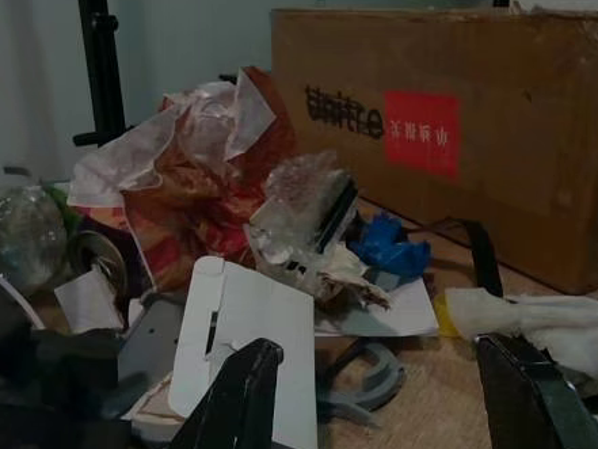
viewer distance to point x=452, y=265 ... 395 millimetres
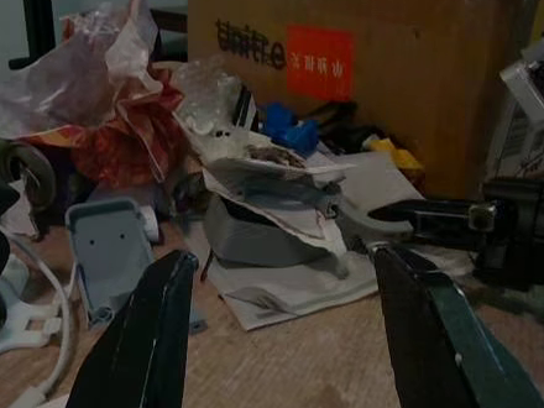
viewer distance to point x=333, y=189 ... 322 millimetres
